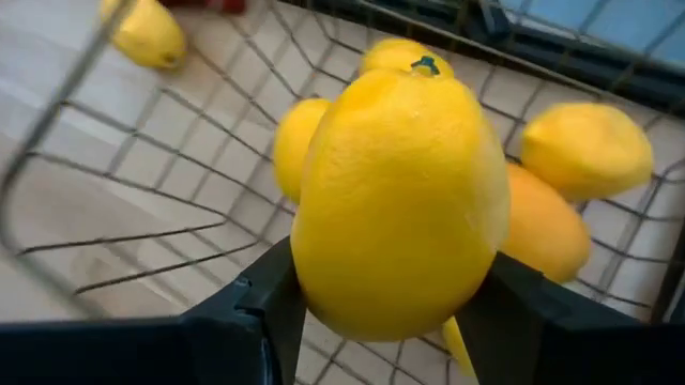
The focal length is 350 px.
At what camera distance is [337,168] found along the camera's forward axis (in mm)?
71

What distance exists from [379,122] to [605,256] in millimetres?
202

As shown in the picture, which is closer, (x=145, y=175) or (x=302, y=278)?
(x=302, y=278)

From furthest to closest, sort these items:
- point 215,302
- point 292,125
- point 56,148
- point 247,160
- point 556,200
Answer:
point 56,148
point 247,160
point 292,125
point 556,200
point 215,302

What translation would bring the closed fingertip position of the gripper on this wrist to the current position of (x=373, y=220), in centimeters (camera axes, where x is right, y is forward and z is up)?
(-0.4, -3.7, 1.3)

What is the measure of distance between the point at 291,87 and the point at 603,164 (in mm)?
198

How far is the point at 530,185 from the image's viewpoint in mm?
165

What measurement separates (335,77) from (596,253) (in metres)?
0.20

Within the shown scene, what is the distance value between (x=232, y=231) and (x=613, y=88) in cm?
26.1

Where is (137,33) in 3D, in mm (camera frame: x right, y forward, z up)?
(-146, 245, 113)

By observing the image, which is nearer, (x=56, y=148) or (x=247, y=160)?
(x=247, y=160)

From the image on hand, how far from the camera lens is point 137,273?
251 millimetres

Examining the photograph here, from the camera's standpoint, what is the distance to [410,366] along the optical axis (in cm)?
20.5

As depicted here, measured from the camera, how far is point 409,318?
0.08m

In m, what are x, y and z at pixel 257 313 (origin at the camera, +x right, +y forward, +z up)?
(-0.015, 0.061, -0.021)

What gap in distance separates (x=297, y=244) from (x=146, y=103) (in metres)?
0.26

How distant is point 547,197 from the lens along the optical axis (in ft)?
0.53

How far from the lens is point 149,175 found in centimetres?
26.6

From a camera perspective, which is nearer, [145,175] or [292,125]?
[292,125]

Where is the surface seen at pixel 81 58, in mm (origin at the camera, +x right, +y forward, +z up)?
(-230, 304, 118)

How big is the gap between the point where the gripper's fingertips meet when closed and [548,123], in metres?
0.13

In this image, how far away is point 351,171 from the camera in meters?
0.07

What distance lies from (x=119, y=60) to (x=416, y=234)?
1.073ft

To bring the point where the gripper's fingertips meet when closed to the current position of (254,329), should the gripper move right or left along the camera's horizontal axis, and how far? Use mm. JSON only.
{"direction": "left", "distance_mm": 25}

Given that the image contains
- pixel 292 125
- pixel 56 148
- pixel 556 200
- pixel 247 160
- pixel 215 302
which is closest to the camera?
pixel 215 302

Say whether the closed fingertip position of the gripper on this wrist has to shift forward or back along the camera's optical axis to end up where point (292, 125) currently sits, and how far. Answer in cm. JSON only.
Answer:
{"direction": "forward", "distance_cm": 9.4}

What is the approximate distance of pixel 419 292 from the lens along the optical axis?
7.6 cm
